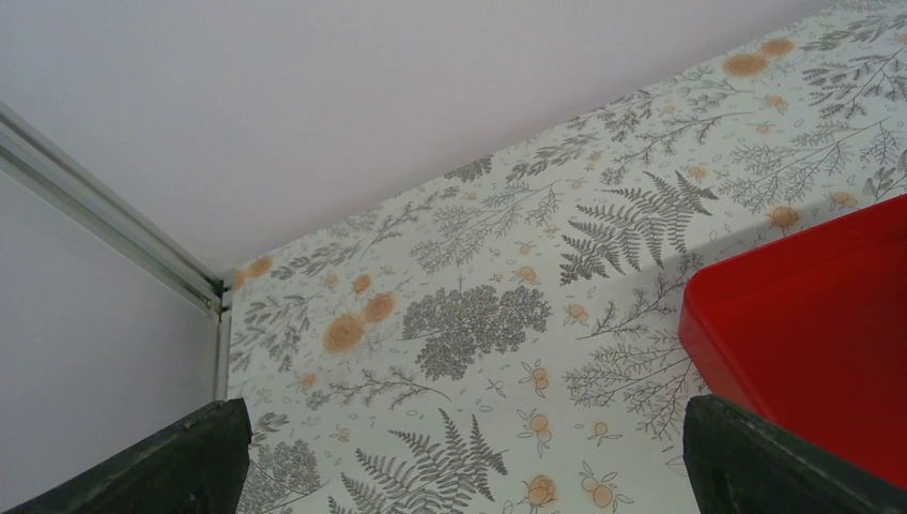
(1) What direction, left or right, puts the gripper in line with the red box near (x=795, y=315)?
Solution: Right.
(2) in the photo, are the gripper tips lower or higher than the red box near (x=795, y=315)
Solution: Lower.
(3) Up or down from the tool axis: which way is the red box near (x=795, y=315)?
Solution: Down.
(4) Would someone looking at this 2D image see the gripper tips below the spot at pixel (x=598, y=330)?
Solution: Yes.
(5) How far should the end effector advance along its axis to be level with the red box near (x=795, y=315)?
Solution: ~199 mm.
